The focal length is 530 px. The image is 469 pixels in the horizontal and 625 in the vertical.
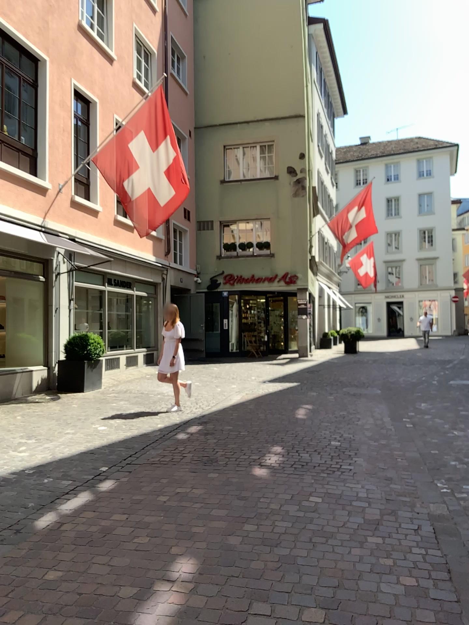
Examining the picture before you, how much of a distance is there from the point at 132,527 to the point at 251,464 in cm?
152

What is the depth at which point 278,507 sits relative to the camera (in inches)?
150

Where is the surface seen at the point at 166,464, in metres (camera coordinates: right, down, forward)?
(-0.65, 1.44, 4.93)

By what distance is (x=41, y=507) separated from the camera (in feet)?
12.9

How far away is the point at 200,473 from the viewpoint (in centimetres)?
460

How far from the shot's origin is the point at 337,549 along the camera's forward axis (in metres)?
3.16

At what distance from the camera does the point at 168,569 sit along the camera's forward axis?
9.43ft

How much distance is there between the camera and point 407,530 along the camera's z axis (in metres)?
3.47

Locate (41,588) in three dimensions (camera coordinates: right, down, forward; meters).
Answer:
(-1.00, 1.43, 2.70)

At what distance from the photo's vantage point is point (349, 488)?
13.6 feet

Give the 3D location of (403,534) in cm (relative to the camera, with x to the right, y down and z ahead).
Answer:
(108, 145, 339)

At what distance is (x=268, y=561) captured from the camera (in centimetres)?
297

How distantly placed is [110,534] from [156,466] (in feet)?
4.88

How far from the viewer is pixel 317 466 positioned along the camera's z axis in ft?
15.2
